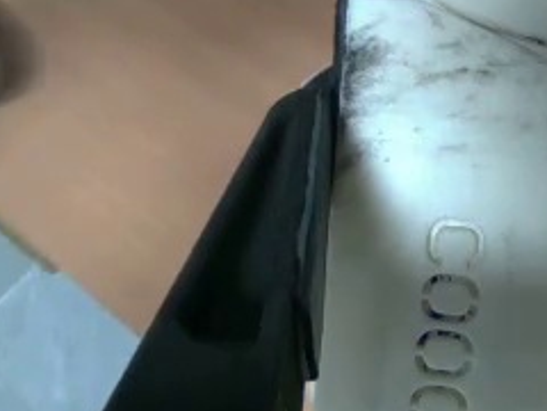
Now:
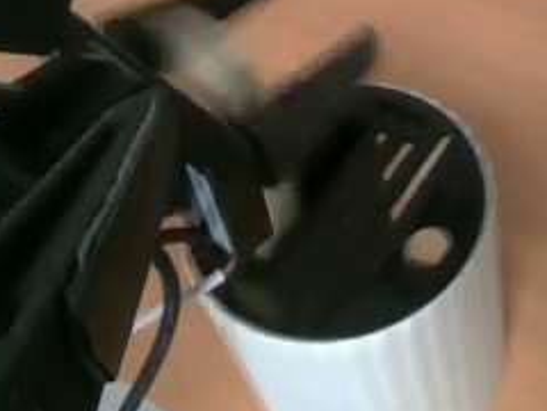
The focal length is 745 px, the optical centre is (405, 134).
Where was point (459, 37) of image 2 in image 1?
out of view
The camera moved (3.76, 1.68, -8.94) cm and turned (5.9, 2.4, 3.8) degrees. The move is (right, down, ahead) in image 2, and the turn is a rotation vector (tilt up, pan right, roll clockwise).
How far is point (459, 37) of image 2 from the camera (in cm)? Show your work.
In image 1: out of view, so can't triangulate
Depth ≈ 70.5 cm
